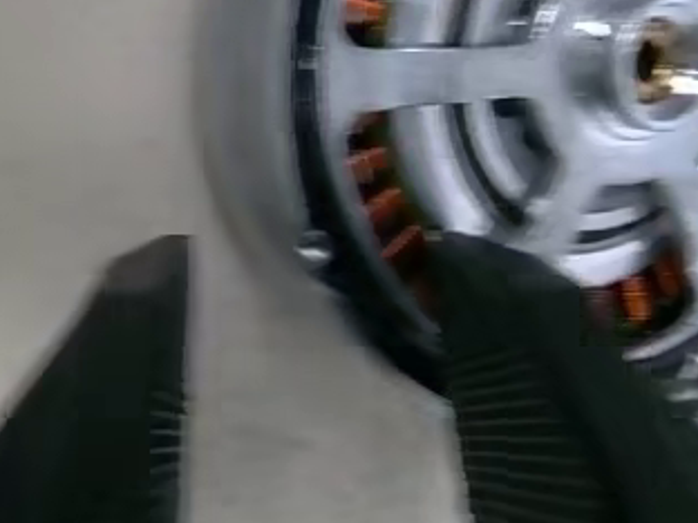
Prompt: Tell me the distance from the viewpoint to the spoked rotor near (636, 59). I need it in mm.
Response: The range from the camera to the spoked rotor near (636, 59) is 115 mm.

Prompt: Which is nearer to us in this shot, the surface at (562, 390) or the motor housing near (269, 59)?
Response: In the depth comparison of the surface at (562, 390) and the motor housing near (269, 59), the closer one is the surface at (562, 390).

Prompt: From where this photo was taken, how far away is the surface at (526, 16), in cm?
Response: The z-distance from the camera to the surface at (526, 16) is 10.9 cm.

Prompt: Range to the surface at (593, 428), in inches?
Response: In camera coordinates, the surface at (593, 428) has a depth of 2.7 in.

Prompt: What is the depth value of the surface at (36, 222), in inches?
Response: The camera is separated from the surface at (36, 222) by 4.0 in.

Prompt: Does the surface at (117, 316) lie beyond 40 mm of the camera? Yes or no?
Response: yes

